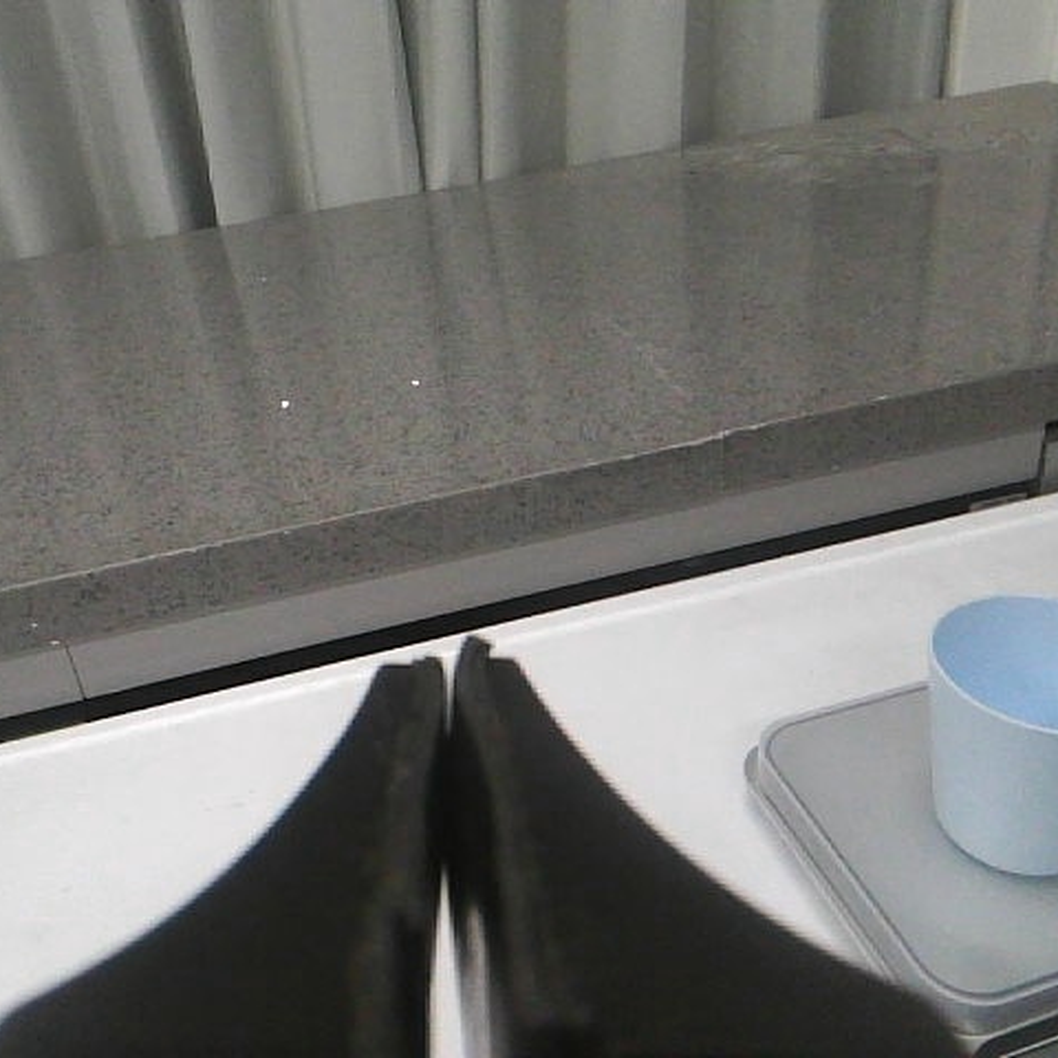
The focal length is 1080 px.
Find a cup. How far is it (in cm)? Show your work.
Position in the image: (1039, 682)
Edge pixels: (1039, 598), (1039, 873)
Apparent size = 873 - 598 = 275 px
True size ≈ 10.0 cm
Distance = focal length * true size / apparent size = 1080 * 10.0 / 275 = 39.3 cm
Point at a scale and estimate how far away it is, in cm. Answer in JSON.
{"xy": [1032, 964], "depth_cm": 37.5}
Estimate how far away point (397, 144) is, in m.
1.12
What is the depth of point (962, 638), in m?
0.41
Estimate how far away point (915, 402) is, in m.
0.62
